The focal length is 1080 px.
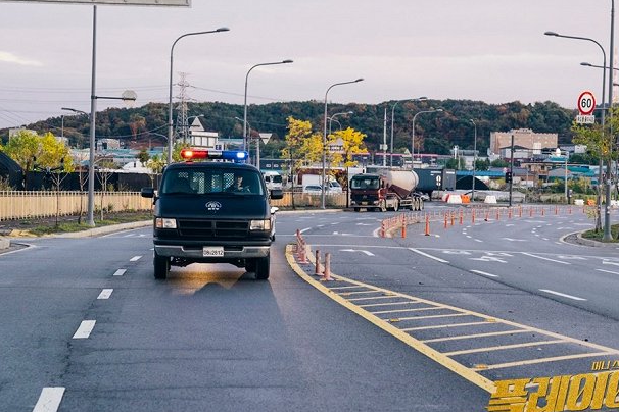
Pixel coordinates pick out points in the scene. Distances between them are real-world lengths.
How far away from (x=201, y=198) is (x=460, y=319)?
6.58m

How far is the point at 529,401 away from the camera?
829 cm

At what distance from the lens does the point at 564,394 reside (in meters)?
8.65

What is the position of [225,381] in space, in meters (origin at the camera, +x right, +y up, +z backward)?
(-0.71, -1.48, -9.09)

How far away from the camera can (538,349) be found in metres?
11.2

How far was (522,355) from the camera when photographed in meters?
10.8

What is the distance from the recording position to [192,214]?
1860 cm

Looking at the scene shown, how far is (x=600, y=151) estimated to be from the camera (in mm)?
47799

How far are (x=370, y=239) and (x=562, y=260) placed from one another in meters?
10.9

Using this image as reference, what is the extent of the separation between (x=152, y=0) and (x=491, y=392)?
15.8 metres

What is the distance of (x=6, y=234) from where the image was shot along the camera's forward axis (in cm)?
3887

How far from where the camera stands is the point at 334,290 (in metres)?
18.0

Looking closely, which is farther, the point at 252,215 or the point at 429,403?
the point at 252,215

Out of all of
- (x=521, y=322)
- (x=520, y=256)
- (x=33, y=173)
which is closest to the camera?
(x=521, y=322)

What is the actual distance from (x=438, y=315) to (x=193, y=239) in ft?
18.6

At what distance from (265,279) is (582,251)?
2147cm

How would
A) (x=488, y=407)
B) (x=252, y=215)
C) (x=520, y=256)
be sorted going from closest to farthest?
(x=488, y=407) → (x=252, y=215) → (x=520, y=256)

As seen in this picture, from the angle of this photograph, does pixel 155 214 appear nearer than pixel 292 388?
No

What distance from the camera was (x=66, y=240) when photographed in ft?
122

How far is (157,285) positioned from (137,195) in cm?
5193

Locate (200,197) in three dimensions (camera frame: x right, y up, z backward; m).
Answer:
(-1.92, 0.15, -19.08)

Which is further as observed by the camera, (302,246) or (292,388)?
(302,246)

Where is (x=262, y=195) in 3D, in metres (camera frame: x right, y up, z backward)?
(-0.87, 0.20, -19.68)
